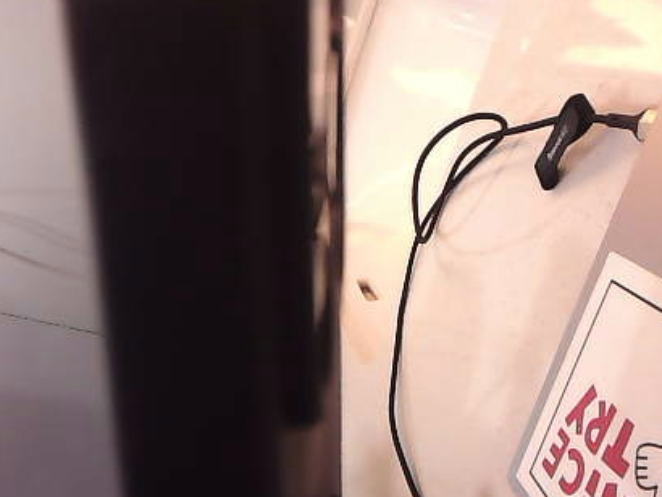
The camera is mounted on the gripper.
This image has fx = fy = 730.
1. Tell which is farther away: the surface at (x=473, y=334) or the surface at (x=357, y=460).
the surface at (x=357, y=460)
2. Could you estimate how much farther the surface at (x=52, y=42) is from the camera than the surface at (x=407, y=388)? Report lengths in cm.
57.7 cm
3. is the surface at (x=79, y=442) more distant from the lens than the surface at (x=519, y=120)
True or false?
true
